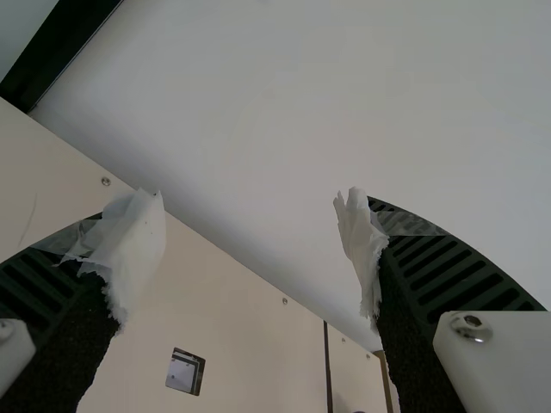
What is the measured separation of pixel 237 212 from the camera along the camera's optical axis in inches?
24.82

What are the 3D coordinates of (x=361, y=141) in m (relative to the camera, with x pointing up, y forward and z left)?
(0.090, 0.510, -0.130)

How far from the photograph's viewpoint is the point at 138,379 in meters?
0.43

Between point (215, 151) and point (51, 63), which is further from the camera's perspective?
point (215, 151)

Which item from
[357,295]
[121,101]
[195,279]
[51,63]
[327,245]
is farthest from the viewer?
[357,295]

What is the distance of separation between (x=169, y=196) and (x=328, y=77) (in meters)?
0.35

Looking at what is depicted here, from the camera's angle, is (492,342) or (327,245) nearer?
(492,342)

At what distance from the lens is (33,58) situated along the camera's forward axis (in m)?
0.40

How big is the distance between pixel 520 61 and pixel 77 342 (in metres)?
0.53

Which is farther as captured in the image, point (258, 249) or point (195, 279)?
point (258, 249)

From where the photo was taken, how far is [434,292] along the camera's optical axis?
8.1cm

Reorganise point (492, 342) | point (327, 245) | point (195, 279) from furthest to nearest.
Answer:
1. point (327, 245)
2. point (195, 279)
3. point (492, 342)

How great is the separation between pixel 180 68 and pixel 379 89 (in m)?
0.27

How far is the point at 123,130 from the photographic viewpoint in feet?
1.70

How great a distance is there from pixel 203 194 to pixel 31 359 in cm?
54.5

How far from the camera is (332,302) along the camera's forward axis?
830 mm

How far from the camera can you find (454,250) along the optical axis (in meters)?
0.09

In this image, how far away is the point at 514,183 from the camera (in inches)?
21.39

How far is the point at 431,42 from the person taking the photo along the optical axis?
1.337 feet

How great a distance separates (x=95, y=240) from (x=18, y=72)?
1.484ft

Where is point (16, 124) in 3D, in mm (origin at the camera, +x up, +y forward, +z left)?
(101, 437, 341)

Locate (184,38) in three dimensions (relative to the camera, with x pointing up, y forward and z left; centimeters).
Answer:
(20.5, 41.9, 11.4)

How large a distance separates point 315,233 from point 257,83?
320 millimetres
